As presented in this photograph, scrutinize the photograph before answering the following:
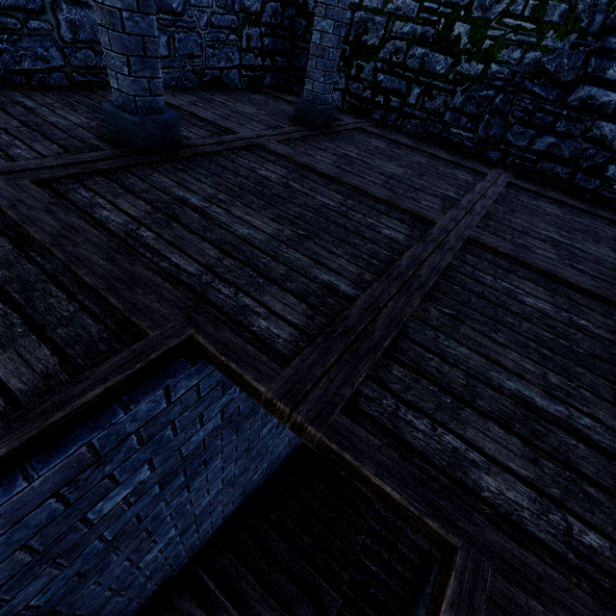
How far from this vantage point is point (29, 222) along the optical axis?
2.08 metres

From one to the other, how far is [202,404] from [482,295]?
2.30 m

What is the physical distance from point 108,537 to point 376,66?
8.67 m

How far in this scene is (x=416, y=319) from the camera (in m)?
2.14

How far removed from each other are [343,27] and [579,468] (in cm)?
610

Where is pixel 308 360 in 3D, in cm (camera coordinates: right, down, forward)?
(0, 28, 166)

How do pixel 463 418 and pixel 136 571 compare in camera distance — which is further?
pixel 136 571

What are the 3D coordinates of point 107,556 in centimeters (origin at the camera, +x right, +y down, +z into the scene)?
(-132, 164, 203)

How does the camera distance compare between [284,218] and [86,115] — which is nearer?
[284,218]

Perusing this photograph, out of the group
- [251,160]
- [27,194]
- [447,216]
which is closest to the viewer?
[27,194]

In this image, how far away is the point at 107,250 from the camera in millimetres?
2016

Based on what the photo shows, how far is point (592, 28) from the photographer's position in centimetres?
479

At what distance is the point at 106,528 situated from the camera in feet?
6.01

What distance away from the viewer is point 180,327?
1665 mm

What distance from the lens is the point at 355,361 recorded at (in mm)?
1719

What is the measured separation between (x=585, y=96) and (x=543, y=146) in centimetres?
81

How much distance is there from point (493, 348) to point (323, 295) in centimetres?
119

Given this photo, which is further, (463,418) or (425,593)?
(425,593)

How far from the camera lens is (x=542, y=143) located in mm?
5555

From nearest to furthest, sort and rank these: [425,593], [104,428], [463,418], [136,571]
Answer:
[104,428] < [463,418] < [136,571] < [425,593]

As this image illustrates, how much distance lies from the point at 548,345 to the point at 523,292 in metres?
0.65

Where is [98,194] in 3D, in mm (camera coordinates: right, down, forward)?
(-1754, -947, 2580)

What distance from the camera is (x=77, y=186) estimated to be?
260cm
